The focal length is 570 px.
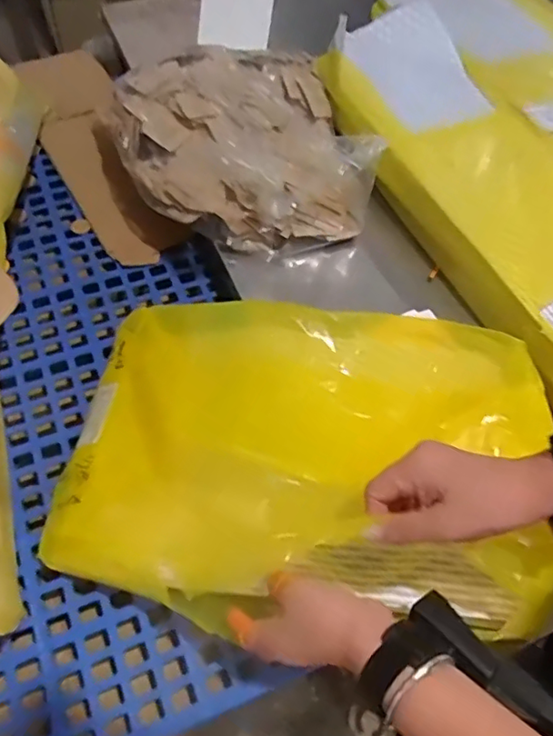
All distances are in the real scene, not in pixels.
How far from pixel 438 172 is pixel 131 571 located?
0.619 metres

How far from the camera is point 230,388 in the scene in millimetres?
585

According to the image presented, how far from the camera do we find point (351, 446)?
1.856 ft

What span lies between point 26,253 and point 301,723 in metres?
0.980

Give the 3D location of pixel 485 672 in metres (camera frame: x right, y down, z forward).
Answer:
(0.148, 0.216, 0.407)

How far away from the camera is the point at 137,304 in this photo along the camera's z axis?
792mm

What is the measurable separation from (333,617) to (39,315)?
1.846 feet

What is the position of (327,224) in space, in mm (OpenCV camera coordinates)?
(70, -195, 781)

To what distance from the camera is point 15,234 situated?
836 mm

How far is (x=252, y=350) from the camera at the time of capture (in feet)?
2.043

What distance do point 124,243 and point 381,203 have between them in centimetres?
37.8

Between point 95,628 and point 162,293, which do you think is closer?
point 95,628

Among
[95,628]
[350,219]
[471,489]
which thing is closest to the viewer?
[471,489]

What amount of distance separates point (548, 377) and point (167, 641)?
1.629 ft

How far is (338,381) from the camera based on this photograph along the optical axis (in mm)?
613

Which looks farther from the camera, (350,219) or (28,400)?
(350,219)

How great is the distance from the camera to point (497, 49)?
1.157 metres

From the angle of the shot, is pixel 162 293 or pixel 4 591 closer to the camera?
pixel 4 591

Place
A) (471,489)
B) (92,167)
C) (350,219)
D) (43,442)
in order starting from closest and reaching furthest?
(471,489) → (43,442) → (350,219) → (92,167)

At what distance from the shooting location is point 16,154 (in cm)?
79.7

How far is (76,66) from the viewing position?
100.8 cm

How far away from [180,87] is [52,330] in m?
0.375

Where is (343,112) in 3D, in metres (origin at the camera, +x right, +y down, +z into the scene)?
(0.099, -0.379, 0.851)
